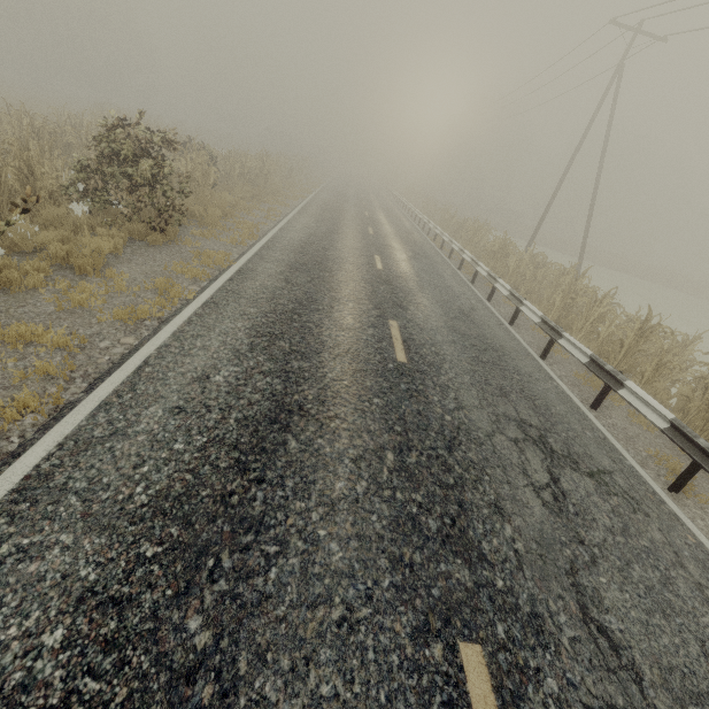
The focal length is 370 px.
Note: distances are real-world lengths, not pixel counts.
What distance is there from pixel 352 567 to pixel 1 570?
7.59 ft

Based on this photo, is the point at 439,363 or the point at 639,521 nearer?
the point at 639,521

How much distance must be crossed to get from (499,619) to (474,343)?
231 inches

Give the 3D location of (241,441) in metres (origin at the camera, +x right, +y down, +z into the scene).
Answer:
(-1.15, 0.89, 3.79)

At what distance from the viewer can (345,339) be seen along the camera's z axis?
6.42m

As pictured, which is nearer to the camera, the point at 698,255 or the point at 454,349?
the point at 454,349

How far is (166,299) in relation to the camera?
257 inches

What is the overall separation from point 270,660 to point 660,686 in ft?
9.50

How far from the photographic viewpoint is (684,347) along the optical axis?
32.0 ft

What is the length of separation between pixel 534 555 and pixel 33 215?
11.0 meters

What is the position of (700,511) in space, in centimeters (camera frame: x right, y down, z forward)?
(493, 224, 520)

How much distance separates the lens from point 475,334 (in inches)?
336

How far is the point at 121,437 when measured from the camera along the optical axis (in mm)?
3515

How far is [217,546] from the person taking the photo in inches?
111

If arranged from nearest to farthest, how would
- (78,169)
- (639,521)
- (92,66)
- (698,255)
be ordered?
(639,521) < (78,169) < (92,66) < (698,255)

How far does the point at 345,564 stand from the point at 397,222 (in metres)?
22.6

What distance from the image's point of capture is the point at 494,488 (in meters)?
4.11

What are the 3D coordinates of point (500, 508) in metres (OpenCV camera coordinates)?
(1.54, 1.62, 3.87)

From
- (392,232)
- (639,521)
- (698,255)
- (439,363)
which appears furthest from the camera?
(698,255)

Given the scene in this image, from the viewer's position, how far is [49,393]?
3979 mm

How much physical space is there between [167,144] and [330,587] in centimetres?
1010

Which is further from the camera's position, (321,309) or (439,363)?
(321,309)
